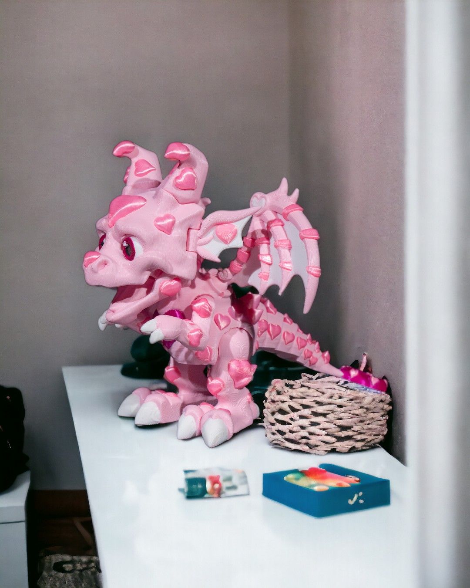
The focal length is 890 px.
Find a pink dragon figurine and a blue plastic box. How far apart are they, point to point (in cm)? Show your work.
Pink dragon figurine: pixel (200, 296), depth ~ 86.6 cm
Blue plastic box: pixel (328, 496), depth ~ 67.4 cm
Gap across the image ~ 18.3 cm
Depth gap = 86.6 - 67.4 = 19.2 cm
Distance = sqrt(gap across the image**2 + depth gap**2) = sqrt(18.3**2 + 19.2**2) = 26.5 cm
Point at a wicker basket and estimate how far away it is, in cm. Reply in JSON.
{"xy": [324, 416], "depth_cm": 78.8}
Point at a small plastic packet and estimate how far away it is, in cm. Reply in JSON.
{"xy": [215, 483], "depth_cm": 71.5}
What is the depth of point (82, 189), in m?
1.224
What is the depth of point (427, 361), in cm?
38.6
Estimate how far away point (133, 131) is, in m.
1.229
